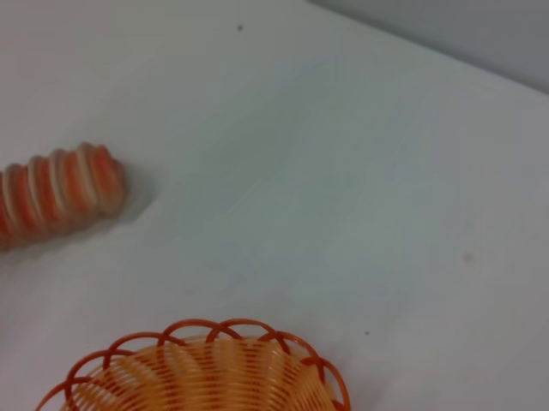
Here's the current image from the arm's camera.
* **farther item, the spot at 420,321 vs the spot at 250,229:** The spot at 250,229.
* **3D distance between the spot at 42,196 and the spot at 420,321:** 267 millimeters.
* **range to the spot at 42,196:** 366 millimeters.
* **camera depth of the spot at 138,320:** 347 millimeters.
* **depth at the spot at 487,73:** 398 millimeters.
